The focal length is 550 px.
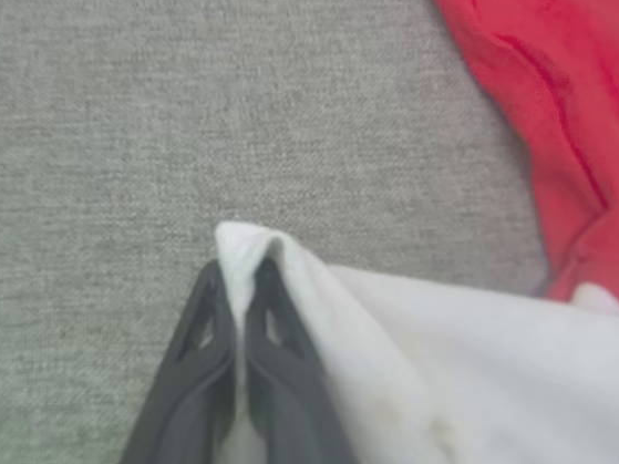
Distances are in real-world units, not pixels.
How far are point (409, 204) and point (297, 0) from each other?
6.3cm

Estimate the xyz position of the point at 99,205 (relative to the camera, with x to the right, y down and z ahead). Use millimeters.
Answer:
(-42, -5, 106)

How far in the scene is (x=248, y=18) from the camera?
0.438 ft

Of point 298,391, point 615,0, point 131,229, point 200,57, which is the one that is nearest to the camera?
point 298,391

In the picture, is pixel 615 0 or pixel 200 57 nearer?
pixel 200 57

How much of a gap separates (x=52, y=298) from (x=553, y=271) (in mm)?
99

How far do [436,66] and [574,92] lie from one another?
0.106 ft

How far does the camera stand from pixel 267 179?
113mm

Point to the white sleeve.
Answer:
(614, 430)

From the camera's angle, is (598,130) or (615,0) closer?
(598,130)

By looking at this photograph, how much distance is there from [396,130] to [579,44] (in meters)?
0.06

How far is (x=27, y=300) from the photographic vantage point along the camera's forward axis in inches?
3.76

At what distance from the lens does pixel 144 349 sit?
0.312 feet

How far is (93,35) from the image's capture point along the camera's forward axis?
12.5 cm

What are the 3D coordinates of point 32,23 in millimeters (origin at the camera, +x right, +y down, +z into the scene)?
(-67, -51, 125)

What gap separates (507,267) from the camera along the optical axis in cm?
11.2

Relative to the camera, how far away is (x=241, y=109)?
12.1 centimetres

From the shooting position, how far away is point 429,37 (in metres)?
0.14
